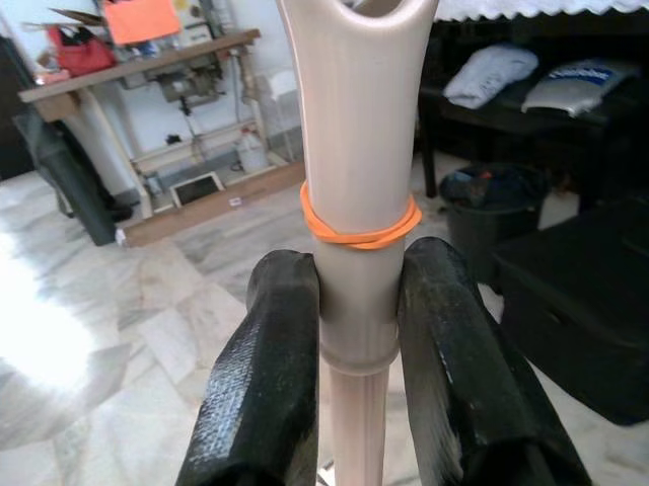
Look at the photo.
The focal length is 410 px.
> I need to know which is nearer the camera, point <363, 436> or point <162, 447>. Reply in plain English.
Point <363, 436>, it seems.
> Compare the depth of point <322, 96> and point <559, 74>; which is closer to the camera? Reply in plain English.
I'd say point <322, 96>.
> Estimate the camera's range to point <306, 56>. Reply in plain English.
6.7cm or so.
